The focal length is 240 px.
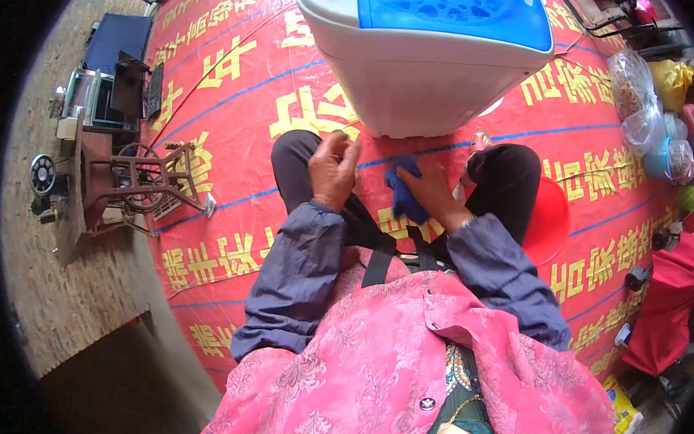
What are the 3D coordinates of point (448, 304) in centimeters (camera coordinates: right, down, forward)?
(10.4, 9.1, 22.3)

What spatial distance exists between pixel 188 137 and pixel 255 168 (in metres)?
0.555

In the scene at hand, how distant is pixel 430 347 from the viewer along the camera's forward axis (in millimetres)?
180

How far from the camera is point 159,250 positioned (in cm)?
126.5

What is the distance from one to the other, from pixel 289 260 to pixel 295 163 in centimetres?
21.2

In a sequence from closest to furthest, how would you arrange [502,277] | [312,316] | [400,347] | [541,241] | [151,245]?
1. [400,347]
2. [502,277]
3. [312,316]
4. [541,241]
5. [151,245]

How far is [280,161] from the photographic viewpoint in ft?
1.587

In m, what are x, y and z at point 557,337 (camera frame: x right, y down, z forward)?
(0.233, 0.137, 0.166)

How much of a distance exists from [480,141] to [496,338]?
847 millimetres

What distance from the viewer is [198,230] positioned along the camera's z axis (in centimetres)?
115.2

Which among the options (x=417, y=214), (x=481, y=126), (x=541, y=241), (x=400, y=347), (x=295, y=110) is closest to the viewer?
(x=400, y=347)

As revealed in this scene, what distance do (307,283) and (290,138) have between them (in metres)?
0.303

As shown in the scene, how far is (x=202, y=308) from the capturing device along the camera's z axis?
4.129 ft

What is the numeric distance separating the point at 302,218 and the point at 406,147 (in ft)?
2.513

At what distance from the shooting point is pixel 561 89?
0.722 m

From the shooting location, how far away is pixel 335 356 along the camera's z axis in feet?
0.648

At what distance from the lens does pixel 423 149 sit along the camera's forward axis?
95.5 centimetres

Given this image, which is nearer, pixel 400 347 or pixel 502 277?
pixel 400 347

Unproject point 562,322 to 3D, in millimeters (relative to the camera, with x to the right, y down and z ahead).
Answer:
(257, 131, 181)

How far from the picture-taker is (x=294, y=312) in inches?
12.60

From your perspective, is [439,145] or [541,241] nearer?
[541,241]

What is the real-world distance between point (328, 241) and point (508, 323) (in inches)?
9.94

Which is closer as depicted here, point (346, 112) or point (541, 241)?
point (541, 241)
